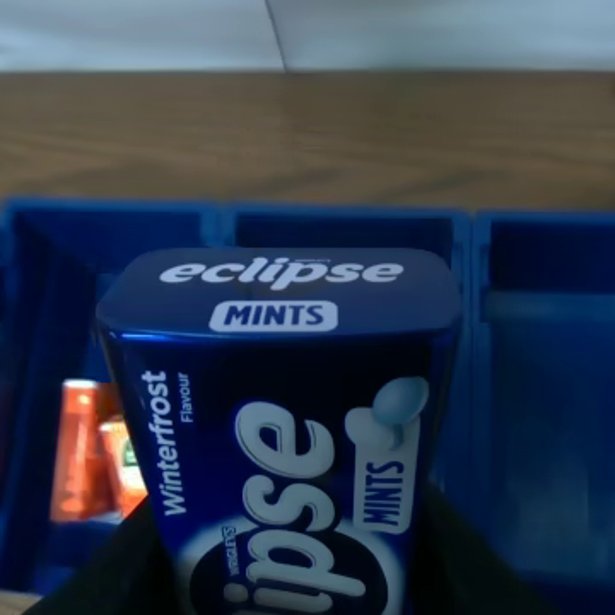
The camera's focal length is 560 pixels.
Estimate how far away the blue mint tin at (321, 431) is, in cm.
6.3
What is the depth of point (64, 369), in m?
0.277
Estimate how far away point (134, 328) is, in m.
0.060
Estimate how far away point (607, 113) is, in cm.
30.7
